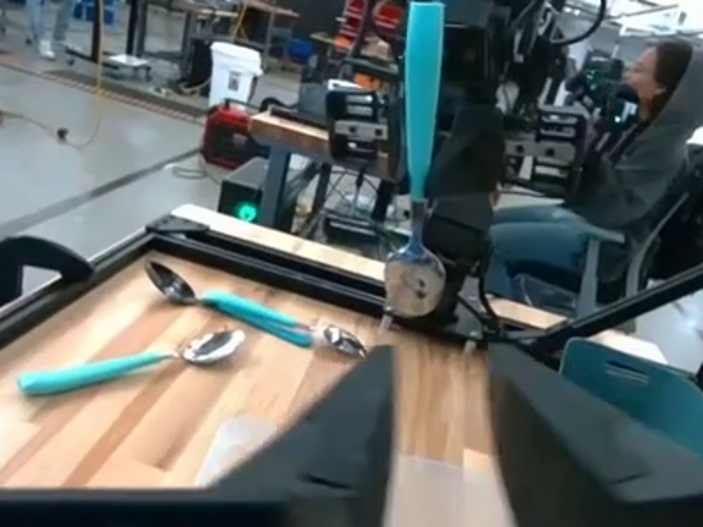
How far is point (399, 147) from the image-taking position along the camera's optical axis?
40.4cm

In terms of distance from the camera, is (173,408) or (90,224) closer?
(173,408)

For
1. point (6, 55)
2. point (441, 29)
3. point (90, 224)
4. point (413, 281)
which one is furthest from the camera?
point (6, 55)

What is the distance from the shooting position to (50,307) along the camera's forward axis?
559mm

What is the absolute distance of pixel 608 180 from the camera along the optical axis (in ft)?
5.305

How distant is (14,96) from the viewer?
14.271ft

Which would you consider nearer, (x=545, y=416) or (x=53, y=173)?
(x=545, y=416)

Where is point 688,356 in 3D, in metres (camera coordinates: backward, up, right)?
(-2.808, -0.482, 1.740)

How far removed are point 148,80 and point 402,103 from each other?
17.579 ft

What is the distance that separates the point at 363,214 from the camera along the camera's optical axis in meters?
2.945

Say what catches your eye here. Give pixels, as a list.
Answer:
- grey hood (654, 127)

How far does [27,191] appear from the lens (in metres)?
2.934

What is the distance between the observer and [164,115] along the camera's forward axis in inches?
193.03

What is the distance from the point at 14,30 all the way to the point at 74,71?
1.783 ft

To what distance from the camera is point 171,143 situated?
427.6 cm

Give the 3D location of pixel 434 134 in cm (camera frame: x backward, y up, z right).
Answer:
(-38.7, 8.7, 5.7)

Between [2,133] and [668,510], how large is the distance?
166.57 inches

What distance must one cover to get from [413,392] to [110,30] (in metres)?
5.473
